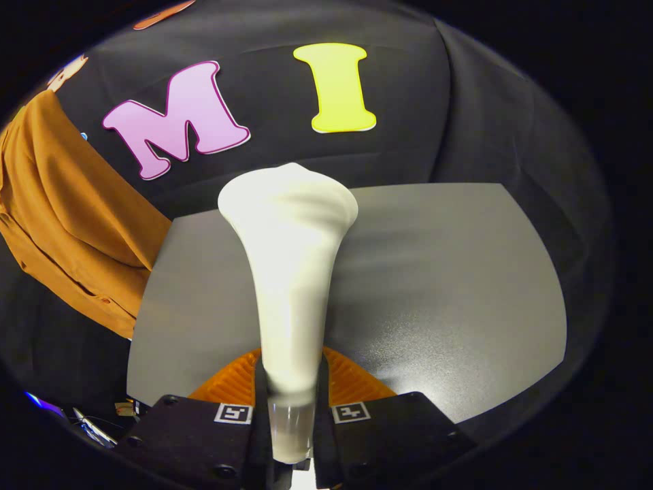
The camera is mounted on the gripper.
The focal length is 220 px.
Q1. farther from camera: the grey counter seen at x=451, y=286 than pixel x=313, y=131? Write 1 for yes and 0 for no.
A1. 0

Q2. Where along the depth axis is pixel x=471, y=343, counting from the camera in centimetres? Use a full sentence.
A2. The photo places pixel x=471, y=343 at a depth of 13.5 cm.

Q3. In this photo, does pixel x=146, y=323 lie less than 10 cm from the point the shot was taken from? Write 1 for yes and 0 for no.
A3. 0

